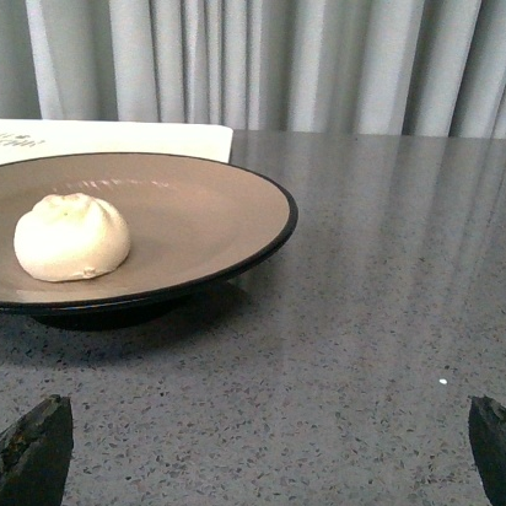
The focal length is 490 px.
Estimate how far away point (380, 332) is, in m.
0.26
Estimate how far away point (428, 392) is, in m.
0.22
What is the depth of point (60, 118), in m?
0.69
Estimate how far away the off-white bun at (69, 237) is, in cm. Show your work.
Physical span ~ 5.7 cm
Edge pixels: (13, 240), (129, 234)
Span in the image = sqrt((129 - 13)**2 + (240 - 234)**2) = 116 px
Depth = focal length * physical span / span in the image = 490 * 5.7 / 116 = 24.1 cm
